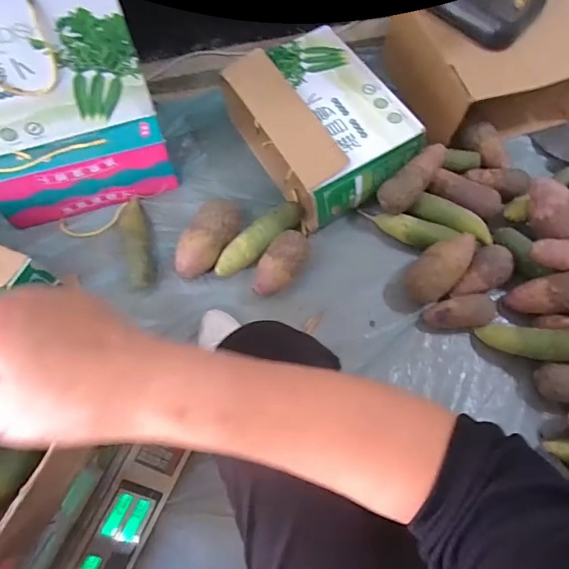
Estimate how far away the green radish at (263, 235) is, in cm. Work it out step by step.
Edges: (215, 273), (299, 205)
Actual span ≈ 21.6 cm
Apparent span = √((299 − 215)² + (273 − 205)²) = 108 px
Focal length ≈ 410 px
Distance from the camera = focal length × actual span ÷ apparent span = 410 × 21.6 ÷ 108 = 82.0 cm
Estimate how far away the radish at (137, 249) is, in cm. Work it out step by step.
Edges: (128, 201), (146, 287)
Actual span ≈ 17.3 cm
Apparent span = √((146 − 128)² + (287 − 201)²) = 88 px
Distance from the camera = focal length × actual span ÷ apparent span = 410 × 17.3 ÷ 88 = 80.6 cm
